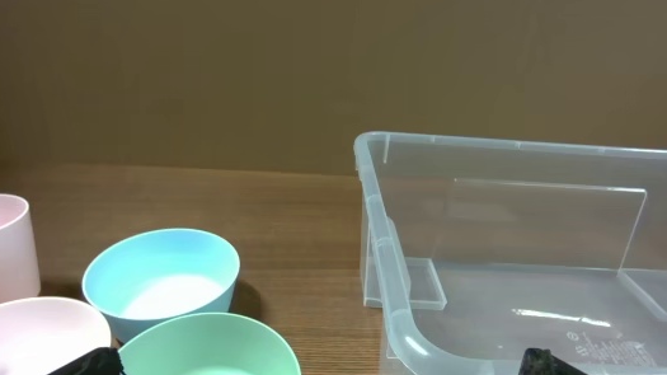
If the container seen at (545, 245) were knocked straight sideways toward the closer of the photo's left and right edges, which edge would it head for, right or left? -> right
If this photo were placed immediately to the left of another photo, would the container seen at (545, 245) be closer to the join than to this photo's outer edge? -> yes
To keep the part of the small pale pink bowl seen at (9, 343) in the shot while discarding one half, right or left, which half goes? -> right
